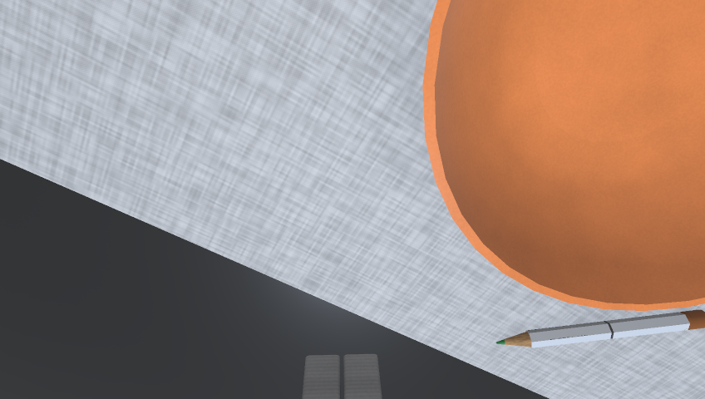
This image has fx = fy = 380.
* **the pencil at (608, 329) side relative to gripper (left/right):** right
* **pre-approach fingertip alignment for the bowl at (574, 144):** right: 9 centimeters, up: 4 centimeters
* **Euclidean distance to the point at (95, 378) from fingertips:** 20 centimeters
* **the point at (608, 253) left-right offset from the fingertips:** right: 10 centimeters
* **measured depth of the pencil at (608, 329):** 19 centimeters
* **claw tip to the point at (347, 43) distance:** 11 centimeters
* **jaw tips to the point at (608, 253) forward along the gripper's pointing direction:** 4 centimeters
